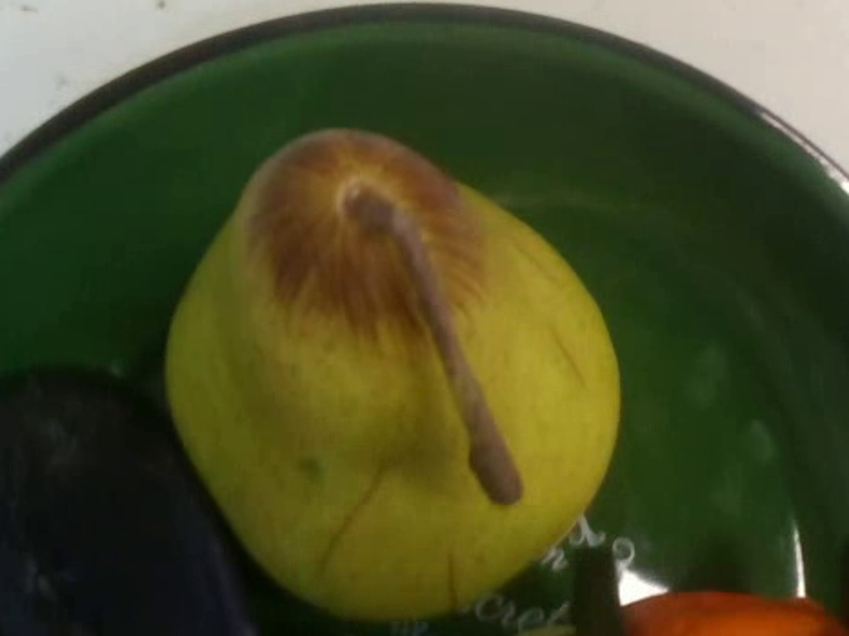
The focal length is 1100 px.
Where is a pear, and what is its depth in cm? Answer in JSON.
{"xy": [393, 389], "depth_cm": 14.9}
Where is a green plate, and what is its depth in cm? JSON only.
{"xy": [813, 407], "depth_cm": 23.4}
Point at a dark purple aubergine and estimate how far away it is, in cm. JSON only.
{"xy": [86, 526], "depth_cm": 18.0}
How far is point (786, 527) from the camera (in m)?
0.235
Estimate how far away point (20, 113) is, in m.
0.223
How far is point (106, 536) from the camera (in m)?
0.180
